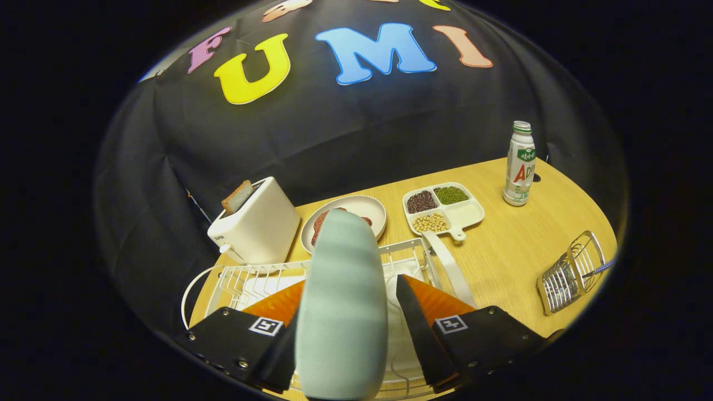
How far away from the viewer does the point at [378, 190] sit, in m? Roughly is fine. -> roughly 0.53 meters
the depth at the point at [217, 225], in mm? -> roughly 270 millimeters
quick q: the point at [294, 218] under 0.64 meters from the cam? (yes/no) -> yes
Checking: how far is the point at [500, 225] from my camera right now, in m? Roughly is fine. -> roughly 0.28 meters
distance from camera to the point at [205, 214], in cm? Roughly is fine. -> roughly 63 centimeters
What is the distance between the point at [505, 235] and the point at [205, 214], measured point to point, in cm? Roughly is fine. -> roughly 108 centimeters
